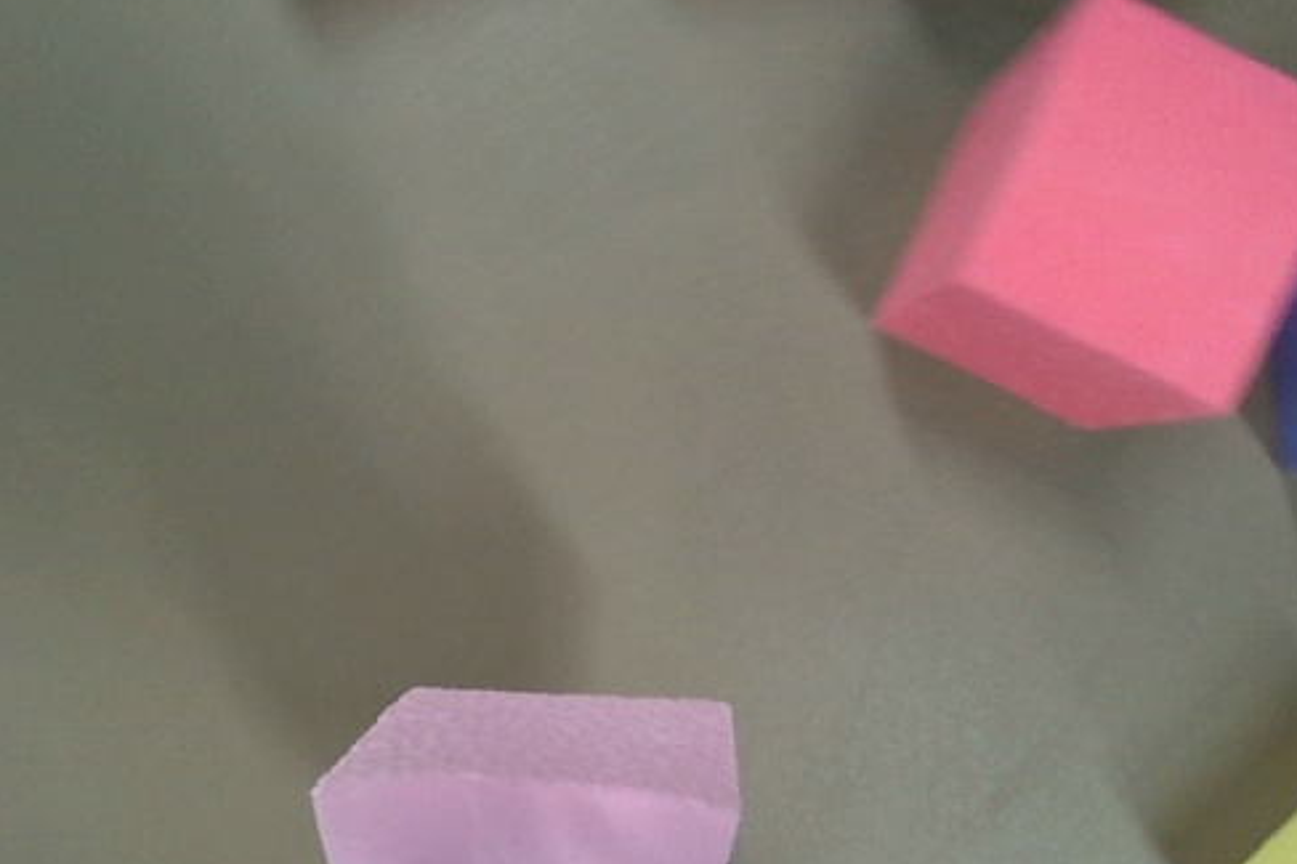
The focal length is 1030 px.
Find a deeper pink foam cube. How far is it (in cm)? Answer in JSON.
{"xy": [1141, 192], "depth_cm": 19.5}
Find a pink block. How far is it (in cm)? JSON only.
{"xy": [532, 844], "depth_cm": 13.6}
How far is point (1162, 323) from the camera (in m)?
0.198
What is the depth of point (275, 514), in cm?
25.8
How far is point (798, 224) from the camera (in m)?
0.253
